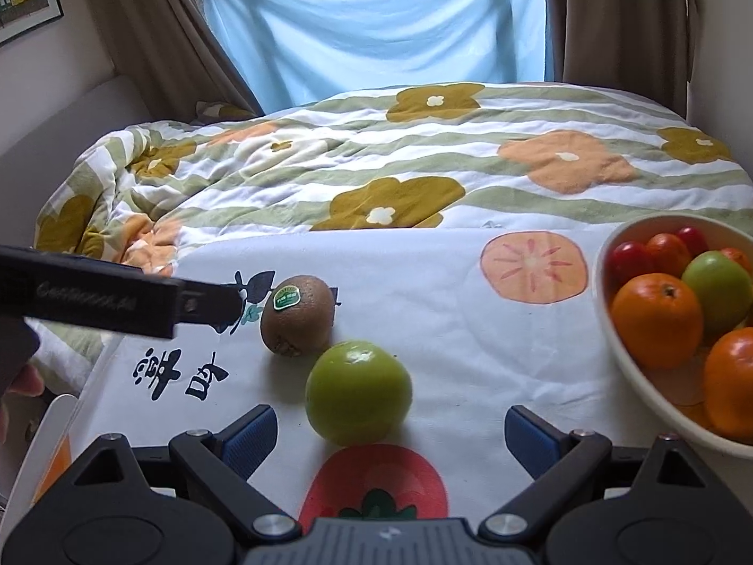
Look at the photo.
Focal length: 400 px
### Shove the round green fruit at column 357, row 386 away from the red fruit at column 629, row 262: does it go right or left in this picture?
left

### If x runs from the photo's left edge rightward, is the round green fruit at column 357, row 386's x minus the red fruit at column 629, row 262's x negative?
yes

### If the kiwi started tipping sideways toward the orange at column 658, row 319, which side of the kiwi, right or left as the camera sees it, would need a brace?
right

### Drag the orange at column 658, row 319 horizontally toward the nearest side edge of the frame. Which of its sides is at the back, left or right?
left

